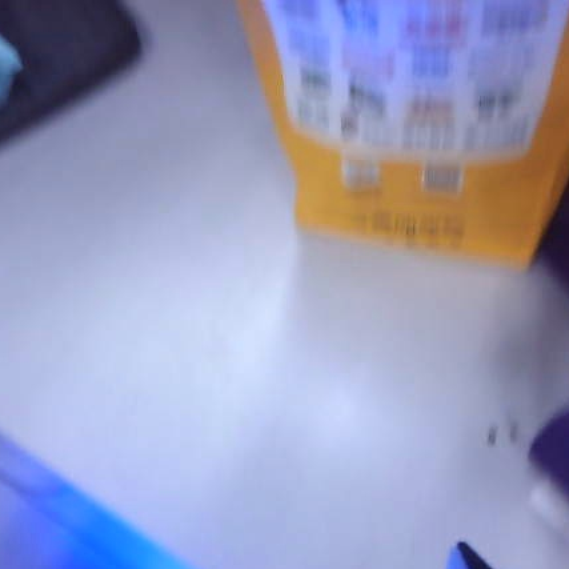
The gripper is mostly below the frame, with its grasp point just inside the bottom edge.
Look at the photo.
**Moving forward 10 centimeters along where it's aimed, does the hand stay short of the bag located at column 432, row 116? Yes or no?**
yes

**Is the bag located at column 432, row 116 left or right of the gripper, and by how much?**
right 2.9 inches

